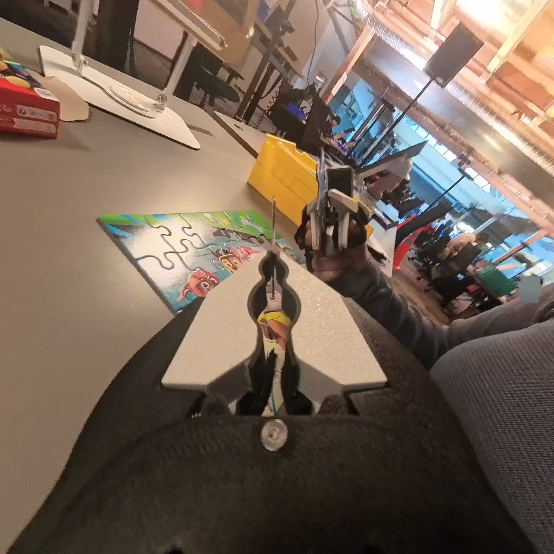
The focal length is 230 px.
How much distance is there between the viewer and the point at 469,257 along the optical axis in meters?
3.79

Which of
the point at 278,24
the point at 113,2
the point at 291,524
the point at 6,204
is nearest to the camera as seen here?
the point at 291,524

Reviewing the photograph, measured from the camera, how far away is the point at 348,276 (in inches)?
13.43

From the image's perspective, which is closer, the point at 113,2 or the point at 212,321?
the point at 212,321

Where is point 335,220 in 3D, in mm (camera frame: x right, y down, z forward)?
(81, -79, 324)

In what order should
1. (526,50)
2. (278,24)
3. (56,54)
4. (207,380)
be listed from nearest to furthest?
(207,380) → (56,54) → (278,24) → (526,50)

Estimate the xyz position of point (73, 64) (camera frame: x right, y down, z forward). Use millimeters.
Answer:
(-319, -333, 364)

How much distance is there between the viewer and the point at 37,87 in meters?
0.22

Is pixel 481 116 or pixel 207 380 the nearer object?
pixel 207 380

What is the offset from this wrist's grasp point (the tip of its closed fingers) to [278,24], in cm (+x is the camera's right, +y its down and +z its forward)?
(0.3, -79.4, 59.2)

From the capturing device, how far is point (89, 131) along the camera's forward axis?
0.962ft

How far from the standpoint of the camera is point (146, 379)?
6.5 cm

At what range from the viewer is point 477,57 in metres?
4.17

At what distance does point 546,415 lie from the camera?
0.605ft

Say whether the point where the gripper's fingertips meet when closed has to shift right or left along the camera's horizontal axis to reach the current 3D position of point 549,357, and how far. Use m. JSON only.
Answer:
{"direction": "right", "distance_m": 0.251}

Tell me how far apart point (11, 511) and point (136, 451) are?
105 mm

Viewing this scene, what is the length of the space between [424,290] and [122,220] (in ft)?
15.39

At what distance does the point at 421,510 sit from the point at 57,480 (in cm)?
14.6

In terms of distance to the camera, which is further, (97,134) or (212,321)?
(97,134)

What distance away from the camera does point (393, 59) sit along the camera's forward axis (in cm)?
488.9

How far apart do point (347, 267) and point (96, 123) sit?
0.40 m

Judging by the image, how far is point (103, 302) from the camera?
0.17 meters

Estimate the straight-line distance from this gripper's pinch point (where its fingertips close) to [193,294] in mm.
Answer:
107

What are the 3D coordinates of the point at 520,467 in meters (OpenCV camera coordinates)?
(0.179, 0.140, 0.171)

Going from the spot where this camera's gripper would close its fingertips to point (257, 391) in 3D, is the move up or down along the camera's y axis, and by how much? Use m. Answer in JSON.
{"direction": "down", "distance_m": 0.108}

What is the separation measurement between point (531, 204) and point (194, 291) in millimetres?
7278

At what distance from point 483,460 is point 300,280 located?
0.23 meters
